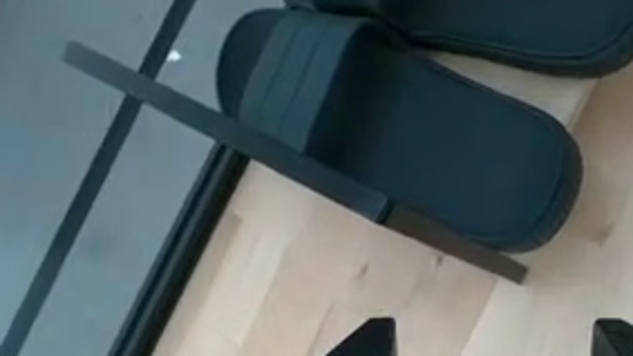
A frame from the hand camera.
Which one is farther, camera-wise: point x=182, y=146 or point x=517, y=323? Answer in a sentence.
Comparing how far point x=182, y=146 and point x=517, y=323 are from the camera, the farther is point x=182, y=146.
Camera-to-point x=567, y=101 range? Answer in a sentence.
Point x=567, y=101 is at a depth of 14.5 inches.
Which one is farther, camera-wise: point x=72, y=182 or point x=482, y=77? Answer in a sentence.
Measured from the camera, the farther of point x=72, y=182 and point x=482, y=77 is point x=72, y=182.
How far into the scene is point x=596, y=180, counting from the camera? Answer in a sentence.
From the lens, point x=596, y=180 is about 15.4 inches away.
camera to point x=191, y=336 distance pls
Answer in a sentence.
Point x=191, y=336 lies at roughly 20.3 inches from the camera.
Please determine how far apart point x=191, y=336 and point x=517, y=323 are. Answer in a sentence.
In the real scene, point x=191, y=336 and point x=517, y=323 are separated by 9.2 inches, point to point.
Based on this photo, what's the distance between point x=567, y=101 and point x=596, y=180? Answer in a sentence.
Measured in 3D, the distance from point x=567, y=101 to point x=596, y=180 is 2.1 inches.
